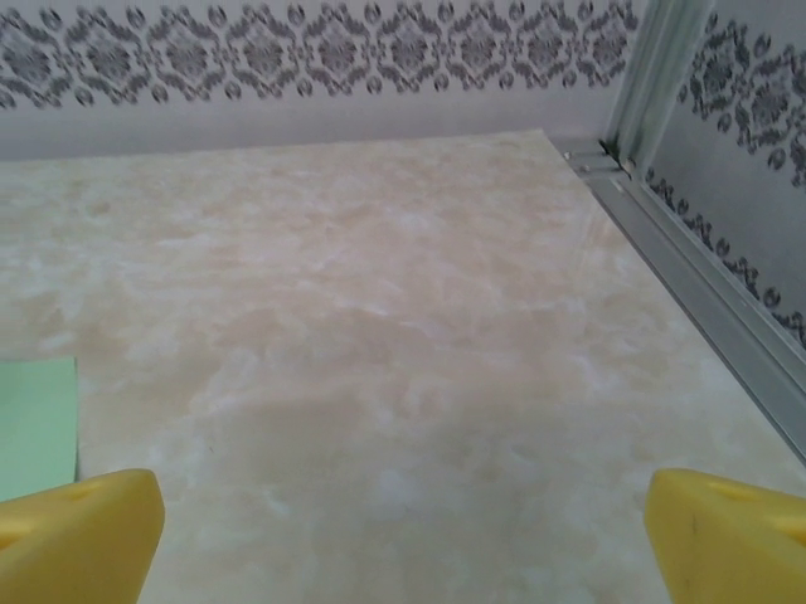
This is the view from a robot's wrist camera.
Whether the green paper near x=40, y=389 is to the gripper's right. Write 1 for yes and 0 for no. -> 0
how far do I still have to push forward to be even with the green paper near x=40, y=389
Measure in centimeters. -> 12.5
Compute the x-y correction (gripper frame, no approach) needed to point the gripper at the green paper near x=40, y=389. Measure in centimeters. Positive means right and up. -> [-17.3, -6.5]
